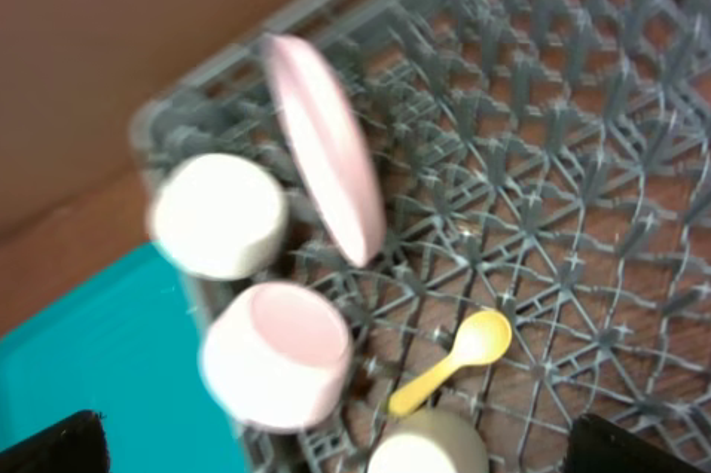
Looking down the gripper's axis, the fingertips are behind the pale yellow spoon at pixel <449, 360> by two hundred twenty-one millimetres.
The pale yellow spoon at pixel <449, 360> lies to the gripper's right.
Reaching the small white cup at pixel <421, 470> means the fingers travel fifty-two millimetres to the right, one hundred sixty-four millimetres down and one hundred forty millimetres forward.
